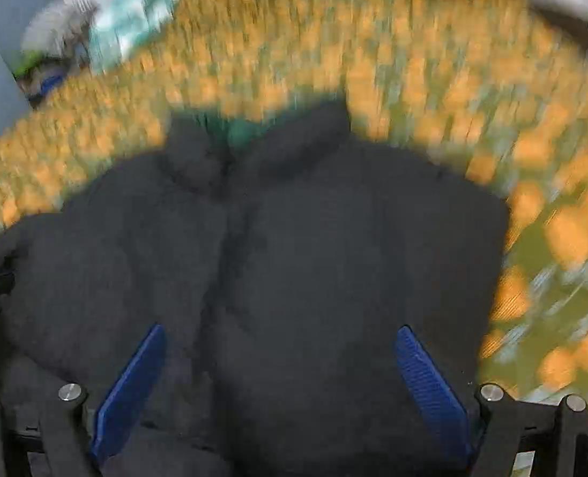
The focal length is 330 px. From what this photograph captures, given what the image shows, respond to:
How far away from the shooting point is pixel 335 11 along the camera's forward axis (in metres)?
0.721

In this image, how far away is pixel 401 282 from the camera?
165 millimetres

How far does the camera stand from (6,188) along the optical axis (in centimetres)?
49.1

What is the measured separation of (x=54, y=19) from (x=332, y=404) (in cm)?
233.1

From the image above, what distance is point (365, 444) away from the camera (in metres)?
0.117

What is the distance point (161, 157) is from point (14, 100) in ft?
6.175

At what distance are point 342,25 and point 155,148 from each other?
21.82 inches

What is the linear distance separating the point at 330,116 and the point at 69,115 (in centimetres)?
75.1

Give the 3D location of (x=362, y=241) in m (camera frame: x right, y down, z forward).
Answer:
(0.040, 0.002, 0.190)

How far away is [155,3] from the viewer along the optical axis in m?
1.042

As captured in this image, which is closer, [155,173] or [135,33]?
[155,173]

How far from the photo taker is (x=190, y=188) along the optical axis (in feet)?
0.891

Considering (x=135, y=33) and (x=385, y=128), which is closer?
(x=385, y=128)

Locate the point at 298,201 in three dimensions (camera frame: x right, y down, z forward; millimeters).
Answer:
(3, -25, 225)

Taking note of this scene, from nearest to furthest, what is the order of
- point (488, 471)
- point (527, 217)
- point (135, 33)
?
point (488, 471)
point (527, 217)
point (135, 33)

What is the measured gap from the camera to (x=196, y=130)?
1.017ft

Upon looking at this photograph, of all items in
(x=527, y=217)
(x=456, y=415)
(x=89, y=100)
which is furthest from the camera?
(x=89, y=100)

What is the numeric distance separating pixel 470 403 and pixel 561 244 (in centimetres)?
20.1

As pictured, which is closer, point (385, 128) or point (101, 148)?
point (385, 128)

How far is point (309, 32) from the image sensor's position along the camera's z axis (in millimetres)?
641

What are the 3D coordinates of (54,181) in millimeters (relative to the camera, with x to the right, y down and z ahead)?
(-387, -92, 428)

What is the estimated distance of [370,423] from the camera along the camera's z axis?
0.401 feet

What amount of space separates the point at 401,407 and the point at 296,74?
0.491 meters
